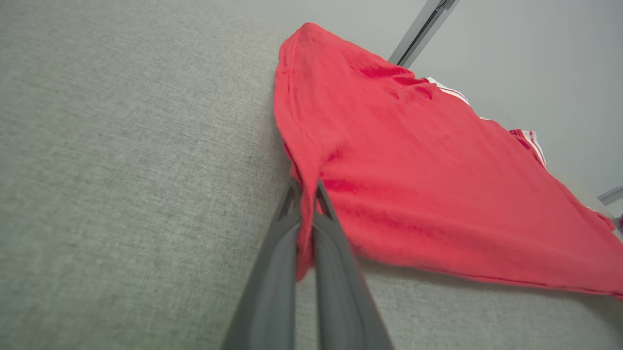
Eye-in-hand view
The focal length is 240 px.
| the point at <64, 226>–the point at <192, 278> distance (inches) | 2.1 |
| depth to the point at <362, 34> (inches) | 24.6 |
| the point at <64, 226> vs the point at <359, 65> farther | point at <359, 65> |
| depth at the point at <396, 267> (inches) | 5.4 |
